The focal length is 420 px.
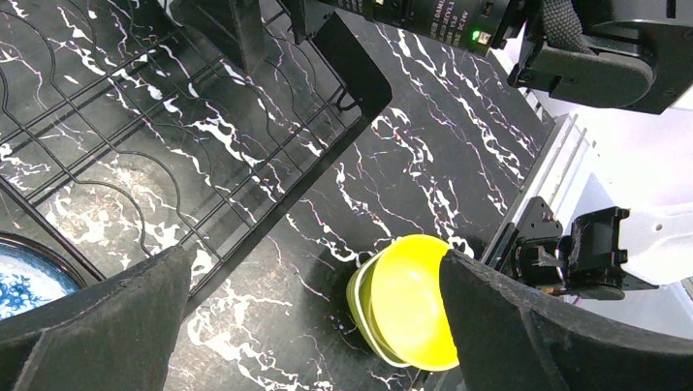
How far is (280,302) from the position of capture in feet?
1.194

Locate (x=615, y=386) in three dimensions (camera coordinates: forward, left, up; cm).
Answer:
(6.3, -4.0, -2.8)

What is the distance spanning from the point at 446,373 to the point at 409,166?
22.9cm

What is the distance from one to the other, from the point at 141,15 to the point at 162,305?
1.036ft

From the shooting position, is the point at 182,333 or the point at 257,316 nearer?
the point at 182,333

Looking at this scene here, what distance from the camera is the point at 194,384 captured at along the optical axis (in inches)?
12.29

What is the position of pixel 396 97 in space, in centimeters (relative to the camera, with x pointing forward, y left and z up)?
(48.9, -5.7, 11.3)

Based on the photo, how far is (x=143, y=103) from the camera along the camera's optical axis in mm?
333

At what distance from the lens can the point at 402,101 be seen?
494 mm

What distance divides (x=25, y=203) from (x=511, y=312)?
0.316 metres

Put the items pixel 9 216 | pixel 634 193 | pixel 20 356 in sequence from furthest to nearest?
pixel 634 193
pixel 9 216
pixel 20 356

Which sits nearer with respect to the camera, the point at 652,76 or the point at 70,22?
the point at 652,76

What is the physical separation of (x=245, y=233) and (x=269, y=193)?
0.044 metres

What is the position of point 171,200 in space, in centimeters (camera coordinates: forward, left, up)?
(33.0, 14.2, -0.4)

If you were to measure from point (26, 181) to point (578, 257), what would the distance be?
50.9cm

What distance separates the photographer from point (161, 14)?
354 mm

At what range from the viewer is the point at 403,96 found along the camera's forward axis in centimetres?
49.6

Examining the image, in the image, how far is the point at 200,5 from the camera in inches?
9.89

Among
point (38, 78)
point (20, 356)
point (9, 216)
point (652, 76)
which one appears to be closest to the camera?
point (20, 356)

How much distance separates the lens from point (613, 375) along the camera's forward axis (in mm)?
64

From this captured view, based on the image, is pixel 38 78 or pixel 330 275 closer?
pixel 38 78

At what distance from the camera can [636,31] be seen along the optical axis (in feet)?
0.620

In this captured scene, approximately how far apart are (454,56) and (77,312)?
55.7cm
